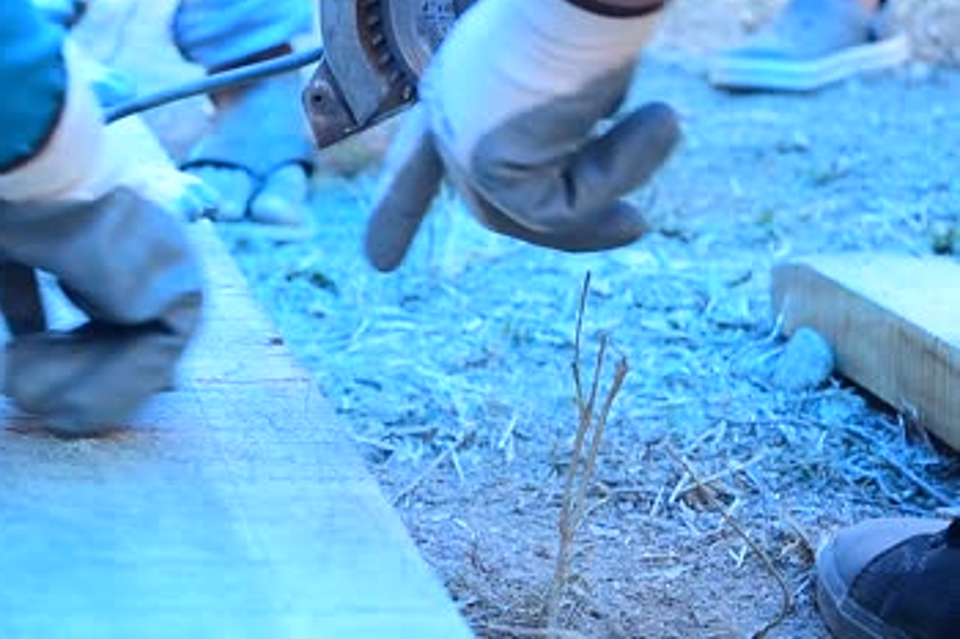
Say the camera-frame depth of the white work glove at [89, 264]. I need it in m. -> 1.54
